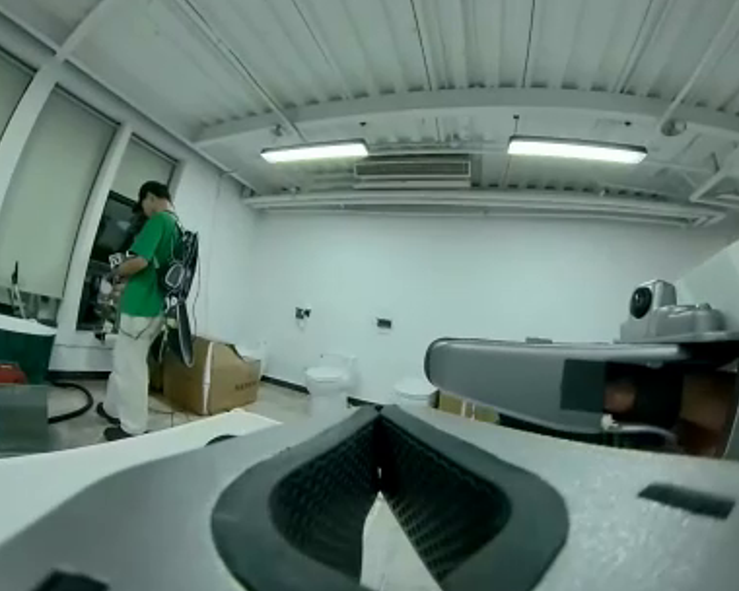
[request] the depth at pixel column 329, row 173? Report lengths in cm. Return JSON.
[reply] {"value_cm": 367.7}
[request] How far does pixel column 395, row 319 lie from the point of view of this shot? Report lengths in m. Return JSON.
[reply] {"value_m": 3.630}
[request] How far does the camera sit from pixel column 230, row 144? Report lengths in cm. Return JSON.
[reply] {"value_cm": 315.9}
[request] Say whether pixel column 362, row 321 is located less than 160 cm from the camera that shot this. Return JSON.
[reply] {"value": false}
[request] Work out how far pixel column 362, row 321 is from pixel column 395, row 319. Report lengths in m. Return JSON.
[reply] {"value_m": 0.428}
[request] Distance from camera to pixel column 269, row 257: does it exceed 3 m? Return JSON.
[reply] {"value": true}
